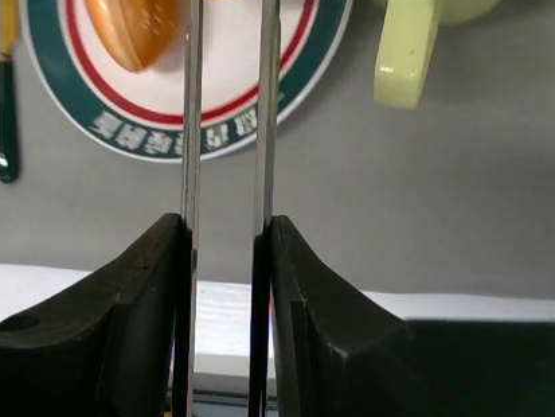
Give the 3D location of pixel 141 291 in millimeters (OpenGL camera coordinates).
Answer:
(-23, -14, -90)

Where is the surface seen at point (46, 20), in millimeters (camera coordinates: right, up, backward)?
(-141, 114, -303)

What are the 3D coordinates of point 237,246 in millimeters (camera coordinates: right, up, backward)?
(-23, -21, -297)

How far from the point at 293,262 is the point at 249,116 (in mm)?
177

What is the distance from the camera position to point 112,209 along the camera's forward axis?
32.0 cm

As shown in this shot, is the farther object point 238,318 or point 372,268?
point 238,318

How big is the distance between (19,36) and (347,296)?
32.4cm

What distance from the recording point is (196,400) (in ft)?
1.066

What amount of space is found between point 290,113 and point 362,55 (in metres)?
0.047

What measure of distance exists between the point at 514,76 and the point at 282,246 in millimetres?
182

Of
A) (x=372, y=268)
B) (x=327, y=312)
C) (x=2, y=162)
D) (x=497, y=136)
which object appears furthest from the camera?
(x=2, y=162)

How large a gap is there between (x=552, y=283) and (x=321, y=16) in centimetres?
16.6

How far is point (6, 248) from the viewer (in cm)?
35.2

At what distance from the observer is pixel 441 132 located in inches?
10.18

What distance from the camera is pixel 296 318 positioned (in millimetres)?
81

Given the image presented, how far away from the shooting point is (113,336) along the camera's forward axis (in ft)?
0.233

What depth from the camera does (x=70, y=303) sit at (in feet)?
0.279

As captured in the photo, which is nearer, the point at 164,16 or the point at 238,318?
the point at 164,16

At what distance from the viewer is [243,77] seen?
11.03 inches

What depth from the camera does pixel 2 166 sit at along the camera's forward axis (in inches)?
13.30

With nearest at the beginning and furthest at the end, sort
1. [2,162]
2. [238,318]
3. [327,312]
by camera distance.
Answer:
[327,312]
[238,318]
[2,162]

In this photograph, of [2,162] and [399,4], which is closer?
[399,4]

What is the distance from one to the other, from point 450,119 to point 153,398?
8.07 inches
